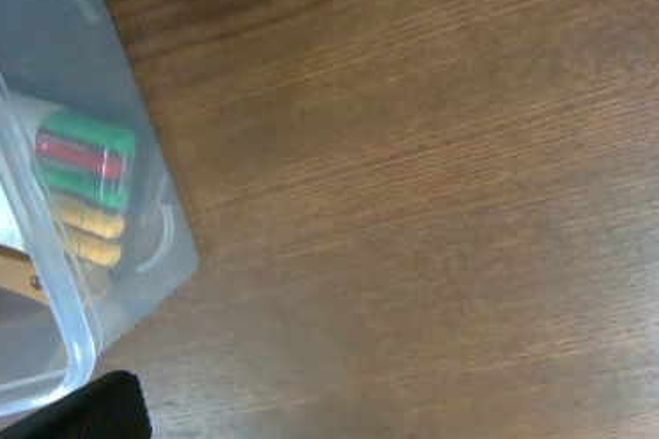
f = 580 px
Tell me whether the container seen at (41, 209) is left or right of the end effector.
left
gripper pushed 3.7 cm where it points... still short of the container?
Yes.
